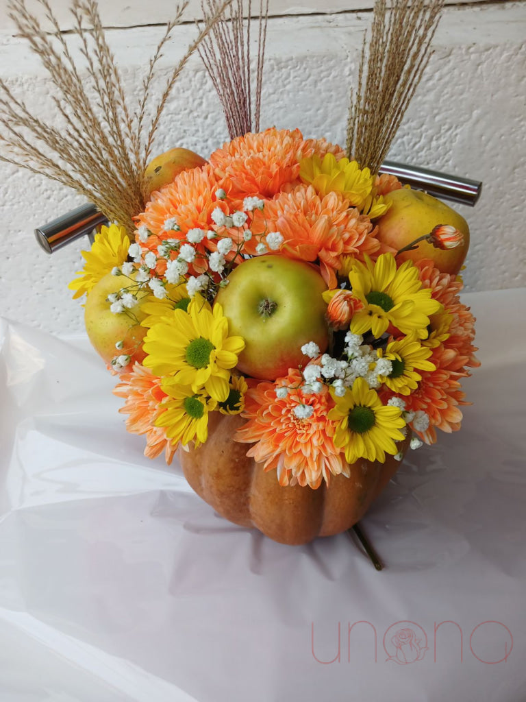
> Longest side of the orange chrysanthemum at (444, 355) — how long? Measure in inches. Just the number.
4.5
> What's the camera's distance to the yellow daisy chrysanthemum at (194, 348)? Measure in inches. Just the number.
19.0
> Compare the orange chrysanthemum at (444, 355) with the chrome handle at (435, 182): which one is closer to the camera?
orange chrysanthemum
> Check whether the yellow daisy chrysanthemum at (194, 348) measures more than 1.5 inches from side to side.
yes
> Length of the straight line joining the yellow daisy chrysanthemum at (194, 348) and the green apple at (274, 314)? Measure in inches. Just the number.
2.2
